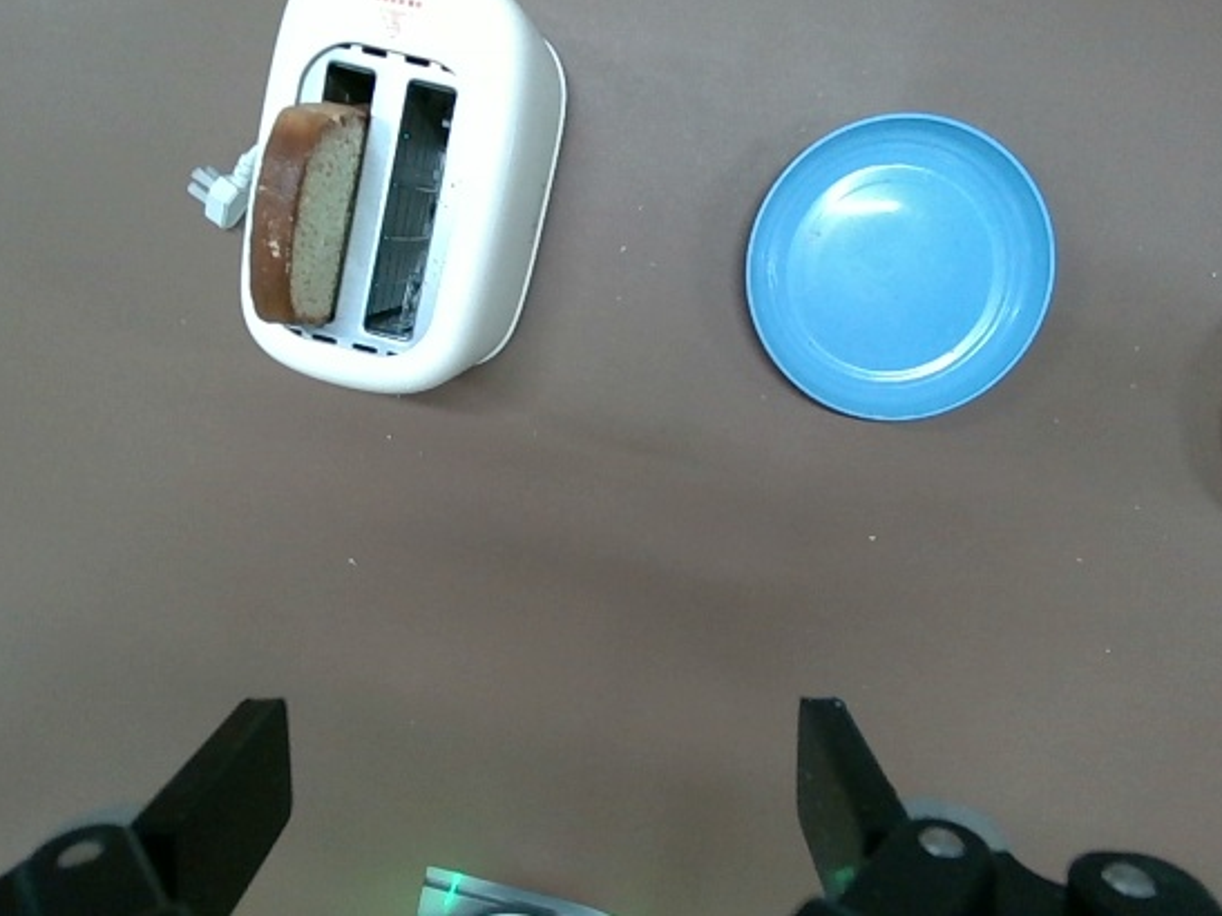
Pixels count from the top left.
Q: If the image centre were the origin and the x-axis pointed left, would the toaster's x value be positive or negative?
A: positive
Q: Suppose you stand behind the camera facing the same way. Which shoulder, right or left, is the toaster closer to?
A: left
